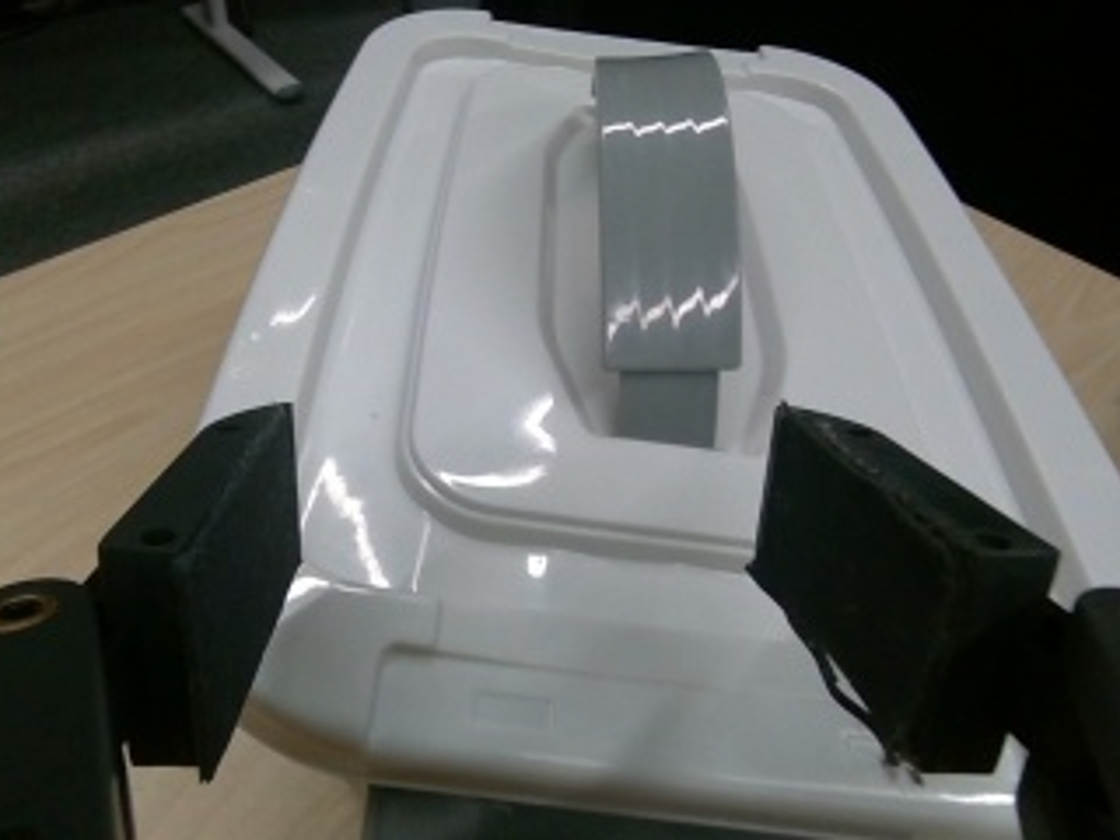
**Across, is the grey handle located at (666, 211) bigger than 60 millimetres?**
Nope

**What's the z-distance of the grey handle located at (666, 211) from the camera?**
14 centimetres

